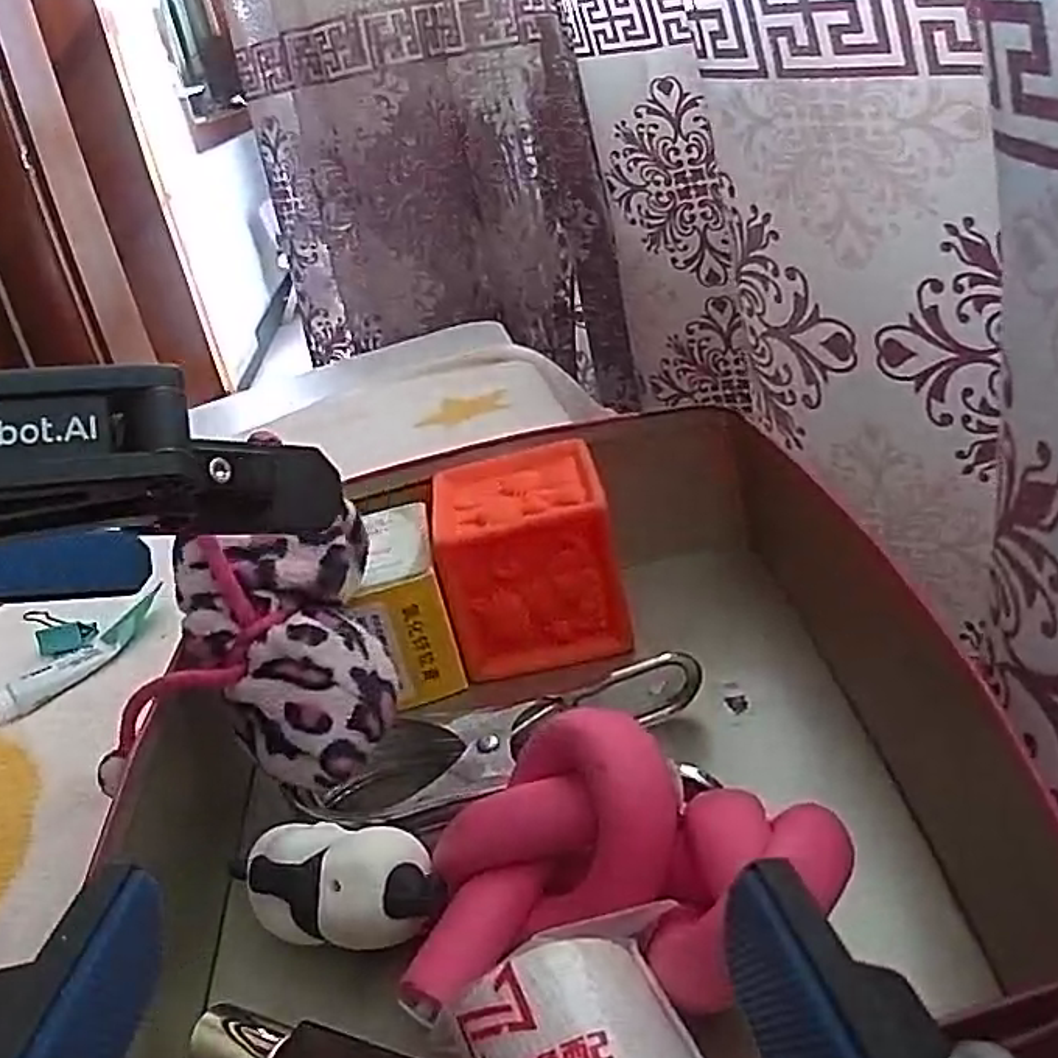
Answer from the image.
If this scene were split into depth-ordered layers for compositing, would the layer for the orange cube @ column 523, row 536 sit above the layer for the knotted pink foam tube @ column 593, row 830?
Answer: No.
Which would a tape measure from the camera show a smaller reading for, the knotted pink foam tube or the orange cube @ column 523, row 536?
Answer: The knotted pink foam tube.
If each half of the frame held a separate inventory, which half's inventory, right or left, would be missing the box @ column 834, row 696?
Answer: Left.
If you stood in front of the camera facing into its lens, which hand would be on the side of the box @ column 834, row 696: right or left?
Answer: Left.
